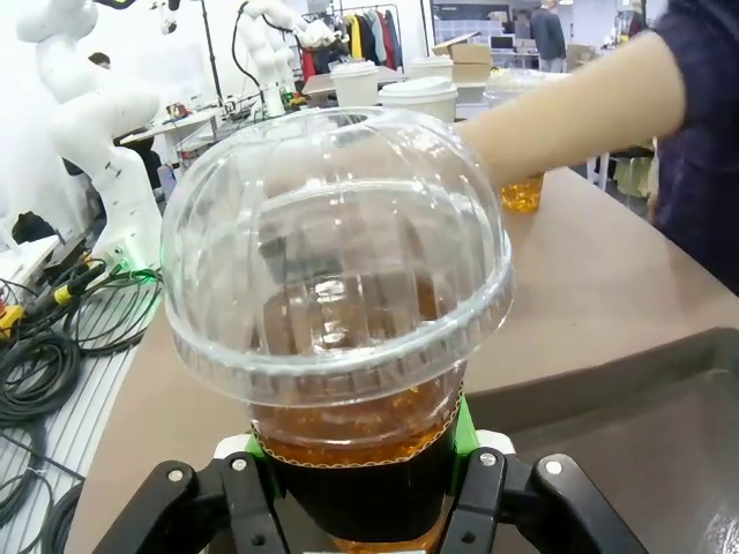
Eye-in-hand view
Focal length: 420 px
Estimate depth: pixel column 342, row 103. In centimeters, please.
Approximately 70.4 cm
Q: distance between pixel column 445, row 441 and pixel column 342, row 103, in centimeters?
Approximately 71.4 cm
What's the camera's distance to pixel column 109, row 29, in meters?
Approximately 2.108 m
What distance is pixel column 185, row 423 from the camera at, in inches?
Approximately 10.9 in
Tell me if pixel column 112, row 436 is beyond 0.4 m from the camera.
Nope
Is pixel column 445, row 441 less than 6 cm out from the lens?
Nope
